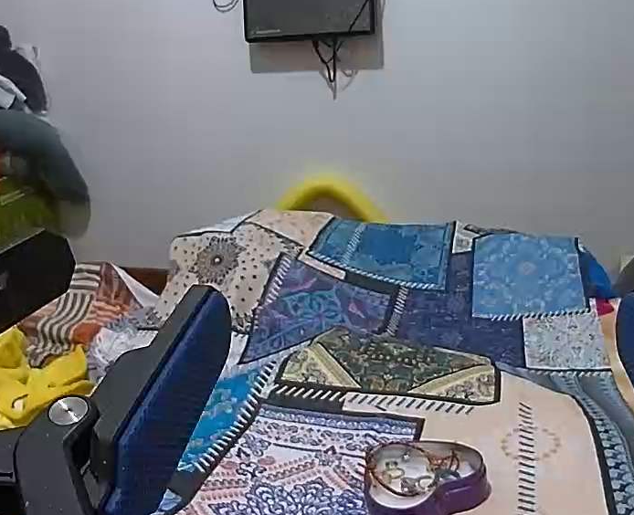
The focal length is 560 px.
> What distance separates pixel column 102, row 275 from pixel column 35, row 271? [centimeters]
125.8
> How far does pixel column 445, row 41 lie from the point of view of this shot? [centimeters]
152.6
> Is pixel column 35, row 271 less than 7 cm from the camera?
Nope
